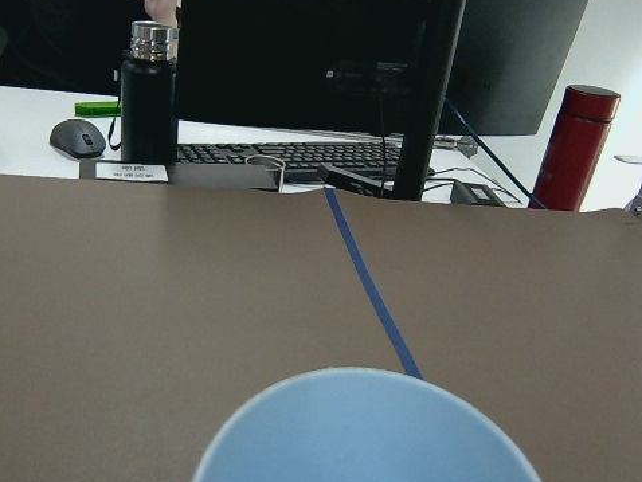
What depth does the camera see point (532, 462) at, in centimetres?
About 34.8 centimetres from the camera.
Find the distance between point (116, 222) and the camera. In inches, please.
It's roughly 20.6 inches from the lens.
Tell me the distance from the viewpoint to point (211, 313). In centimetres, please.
Close to 42.5 centimetres.
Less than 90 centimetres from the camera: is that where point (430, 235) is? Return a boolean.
true
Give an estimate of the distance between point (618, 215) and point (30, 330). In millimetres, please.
Roughly 638 millimetres.
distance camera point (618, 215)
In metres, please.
I'd estimate 0.730 metres.
